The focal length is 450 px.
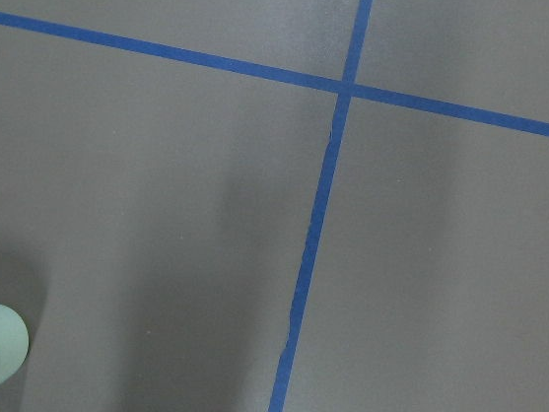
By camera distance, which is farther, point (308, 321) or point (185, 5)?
point (185, 5)

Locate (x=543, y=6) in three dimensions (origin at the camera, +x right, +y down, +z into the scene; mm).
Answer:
(214, -159, 359)

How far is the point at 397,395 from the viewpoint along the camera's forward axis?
0.337 metres

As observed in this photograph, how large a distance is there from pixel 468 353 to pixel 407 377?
4.8 cm

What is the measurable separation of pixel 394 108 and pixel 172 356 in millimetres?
254

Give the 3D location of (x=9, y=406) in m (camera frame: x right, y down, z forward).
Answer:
(-0.199, 0.151, 0.341)

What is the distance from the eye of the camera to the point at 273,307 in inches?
13.53

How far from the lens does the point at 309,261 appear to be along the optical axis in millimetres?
346

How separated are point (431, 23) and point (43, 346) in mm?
391

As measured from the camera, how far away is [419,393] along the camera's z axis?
33.6 cm

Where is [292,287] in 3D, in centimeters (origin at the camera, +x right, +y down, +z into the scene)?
(1.3, 6.1, 34.5)

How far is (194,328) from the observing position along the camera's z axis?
0.344 meters

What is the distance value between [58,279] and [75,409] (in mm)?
97

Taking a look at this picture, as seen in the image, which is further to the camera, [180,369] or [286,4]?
[286,4]

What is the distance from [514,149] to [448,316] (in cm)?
13.8

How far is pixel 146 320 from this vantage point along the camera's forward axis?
1.131ft

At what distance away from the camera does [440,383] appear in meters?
0.337

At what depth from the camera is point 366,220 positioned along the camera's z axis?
1.139 ft

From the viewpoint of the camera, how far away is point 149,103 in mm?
359

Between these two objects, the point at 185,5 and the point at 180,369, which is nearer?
the point at 180,369

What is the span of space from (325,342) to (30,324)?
0.225m
